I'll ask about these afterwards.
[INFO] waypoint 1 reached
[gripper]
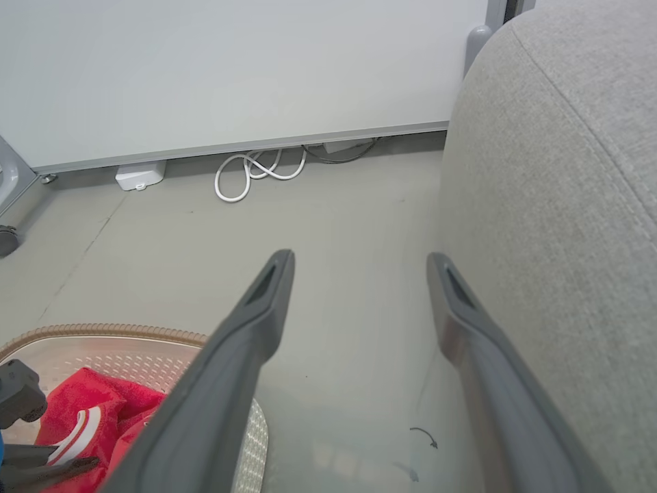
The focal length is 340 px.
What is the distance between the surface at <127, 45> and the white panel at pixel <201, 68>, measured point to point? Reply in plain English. Measured point to point, the surface at <127, 45> and the white panel at pixel <201, 68> are 11.5 cm apart.
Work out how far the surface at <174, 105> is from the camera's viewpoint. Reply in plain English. The range from the camera to the surface at <174, 105> is 63.0 cm.
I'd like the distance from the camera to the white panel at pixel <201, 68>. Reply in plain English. From where the picture was taken, the white panel at pixel <201, 68> is about 57.6 cm away.
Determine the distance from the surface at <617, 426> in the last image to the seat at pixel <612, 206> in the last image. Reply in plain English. The estimated distance from the seat at pixel <612, 206> in the last image to the surface at <617, 426> in the last image is 8.3 cm.
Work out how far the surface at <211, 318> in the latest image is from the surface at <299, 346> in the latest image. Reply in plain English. From the surface at <211, 318> in the latest image to the surface at <299, 346> in the latest image it is 14.8 cm.
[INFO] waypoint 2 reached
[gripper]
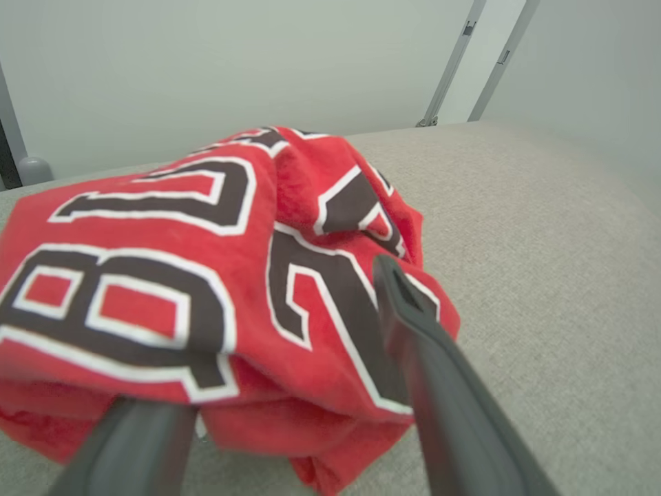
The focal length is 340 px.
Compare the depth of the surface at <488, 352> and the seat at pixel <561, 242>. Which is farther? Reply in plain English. Comparing how far the surface at <488, 352> and the seat at pixel <561, 242> are from the camera, the farther is the seat at pixel <561, 242>.
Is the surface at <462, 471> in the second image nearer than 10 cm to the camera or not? yep
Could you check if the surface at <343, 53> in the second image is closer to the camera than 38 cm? nope
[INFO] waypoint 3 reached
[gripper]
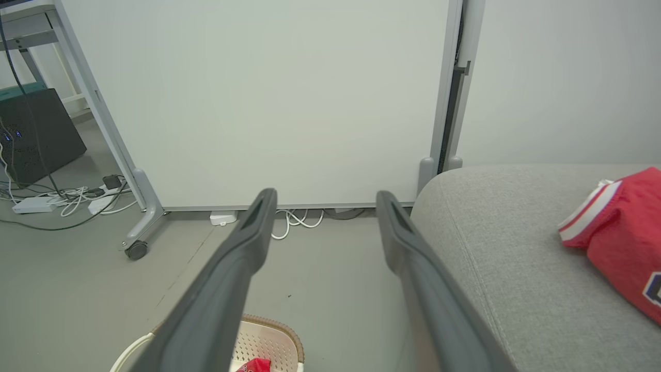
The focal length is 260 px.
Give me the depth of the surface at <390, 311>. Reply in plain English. In camera coordinates, the surface at <390, 311> has a depth of 59.4 cm.
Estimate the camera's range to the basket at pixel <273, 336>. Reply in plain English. The camera is separated from the basket at pixel <273, 336> by 44.4 cm.
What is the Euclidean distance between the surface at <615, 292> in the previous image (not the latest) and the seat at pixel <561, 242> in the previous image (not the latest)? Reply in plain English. The Euclidean distance from the surface at <615, 292> in the previous image (not the latest) to the seat at pixel <561, 242> in the previous image (not the latest) measures 6.3 cm.
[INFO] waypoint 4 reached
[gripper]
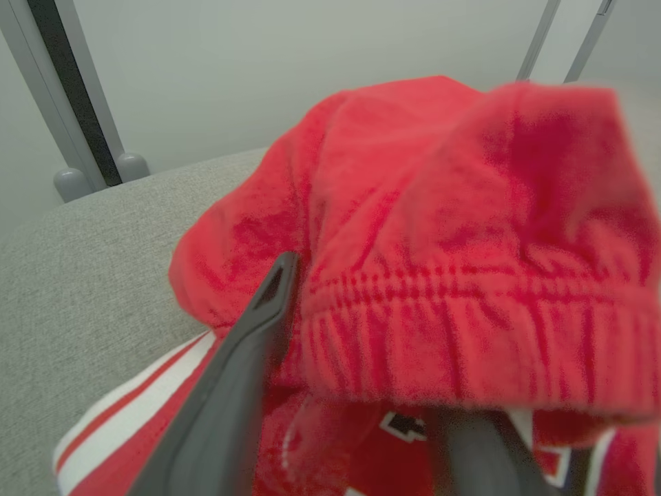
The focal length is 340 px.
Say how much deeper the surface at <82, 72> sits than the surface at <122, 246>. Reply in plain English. The front-to-back separation from the surface at <122, 246> back to the surface at <82, 72> is 16.4 cm.
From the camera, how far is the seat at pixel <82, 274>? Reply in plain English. The z-distance from the camera to the seat at pixel <82, 274> is 21.7 cm.
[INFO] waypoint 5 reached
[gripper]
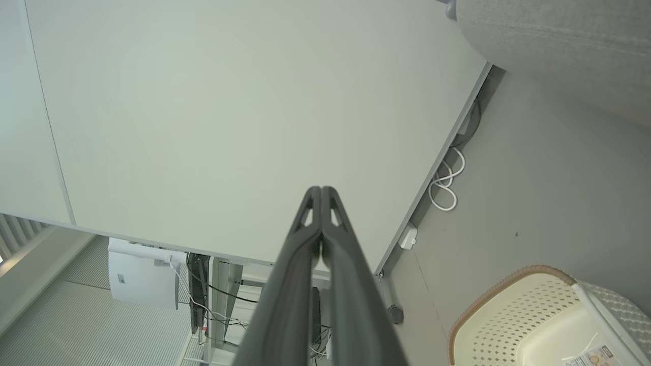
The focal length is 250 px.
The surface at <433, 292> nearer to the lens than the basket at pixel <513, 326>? nope
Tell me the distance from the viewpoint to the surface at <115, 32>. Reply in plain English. Seen from the camera, the surface at <115, 32> lies at a depth of 56.3 cm.
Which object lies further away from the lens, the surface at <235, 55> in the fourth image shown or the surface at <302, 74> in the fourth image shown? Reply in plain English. Comparing the surface at <302, 74> in the fourth image shown and the surface at <235, 55> in the fourth image shown, the more distant object is the surface at <302, 74> in the fourth image shown.
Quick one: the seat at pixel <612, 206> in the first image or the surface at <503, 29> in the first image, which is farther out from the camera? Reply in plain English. When the surface at <503, 29> in the first image and the seat at pixel <612, 206> in the first image are compared by camera distance, the farther is the surface at <503, 29> in the first image.
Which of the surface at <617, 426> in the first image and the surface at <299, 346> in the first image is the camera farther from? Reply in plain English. Looking at the surface at <617, 426> in the first image and the surface at <299, 346> in the first image, the one further back is the surface at <299, 346> in the first image.
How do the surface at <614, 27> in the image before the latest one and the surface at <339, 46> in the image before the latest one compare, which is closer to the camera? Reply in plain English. The surface at <614, 27> in the image before the latest one and the surface at <339, 46> in the image before the latest one differ in depth, and the closer of them is the surface at <339, 46> in the image before the latest one.
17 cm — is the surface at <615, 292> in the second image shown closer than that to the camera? nope
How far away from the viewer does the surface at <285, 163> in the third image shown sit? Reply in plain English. Measured from the camera, the surface at <285, 163> in the third image shown is 78.5 cm away.
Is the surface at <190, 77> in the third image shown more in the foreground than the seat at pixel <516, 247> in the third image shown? nope
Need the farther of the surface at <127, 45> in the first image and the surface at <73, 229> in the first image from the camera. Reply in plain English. Ranking the surface at <127, 45> in the first image and the surface at <73, 229> in the first image by depth, the farther comes out as the surface at <73, 229> in the first image.
